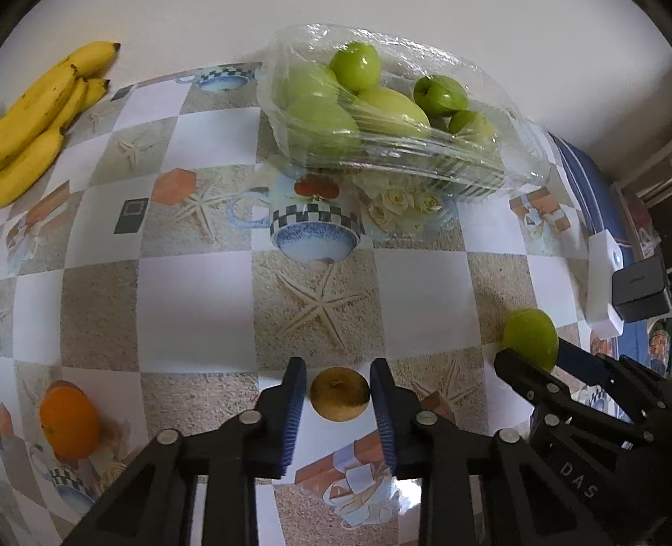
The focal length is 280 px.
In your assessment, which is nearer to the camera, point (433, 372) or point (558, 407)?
point (558, 407)

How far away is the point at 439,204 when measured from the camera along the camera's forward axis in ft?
0.581

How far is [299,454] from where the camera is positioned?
0.383ft

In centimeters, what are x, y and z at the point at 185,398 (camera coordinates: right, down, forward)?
(-7.6, 6.2, 11.5)

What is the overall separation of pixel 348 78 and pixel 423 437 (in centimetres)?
21.2

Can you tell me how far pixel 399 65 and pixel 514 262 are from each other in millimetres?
182

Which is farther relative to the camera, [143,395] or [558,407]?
[143,395]

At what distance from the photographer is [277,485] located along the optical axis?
109mm

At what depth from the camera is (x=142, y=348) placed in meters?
0.117

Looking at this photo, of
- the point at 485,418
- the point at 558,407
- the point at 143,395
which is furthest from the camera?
the point at 485,418

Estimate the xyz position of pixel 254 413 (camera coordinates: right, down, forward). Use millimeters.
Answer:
(-26, 44, 77)

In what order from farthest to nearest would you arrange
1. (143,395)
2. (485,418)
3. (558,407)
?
(485,418)
(143,395)
(558,407)

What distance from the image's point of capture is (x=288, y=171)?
16.3cm

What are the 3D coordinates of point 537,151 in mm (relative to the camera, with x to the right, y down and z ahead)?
(143, -90, 146)

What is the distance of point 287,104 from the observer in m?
0.125

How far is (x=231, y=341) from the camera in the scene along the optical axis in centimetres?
12.8

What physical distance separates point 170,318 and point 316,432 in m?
0.095

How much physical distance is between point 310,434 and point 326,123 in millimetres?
159

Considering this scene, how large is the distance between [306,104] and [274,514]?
21.6cm

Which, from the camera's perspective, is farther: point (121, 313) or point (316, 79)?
point (316, 79)

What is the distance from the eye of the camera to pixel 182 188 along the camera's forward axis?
14.7 centimetres

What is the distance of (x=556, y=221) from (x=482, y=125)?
132mm

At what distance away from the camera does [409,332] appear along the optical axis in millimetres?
146
